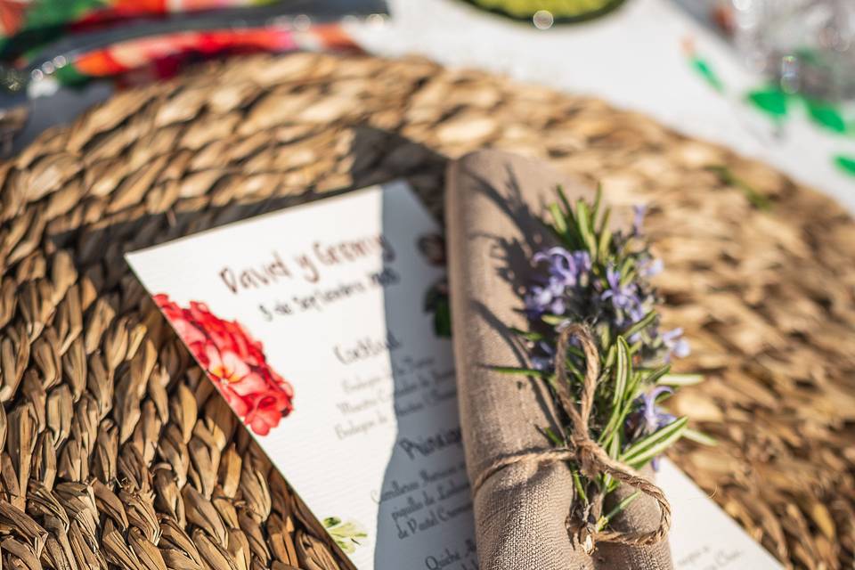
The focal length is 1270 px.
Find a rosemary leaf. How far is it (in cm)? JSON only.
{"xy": [654, 443], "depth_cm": 36.6}
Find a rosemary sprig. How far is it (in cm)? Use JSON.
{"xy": [619, 331], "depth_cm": 37.8}
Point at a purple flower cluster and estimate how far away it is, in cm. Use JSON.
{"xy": [557, 280], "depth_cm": 38.4}
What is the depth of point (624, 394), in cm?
36.7
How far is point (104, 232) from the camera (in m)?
0.412
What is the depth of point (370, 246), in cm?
42.4
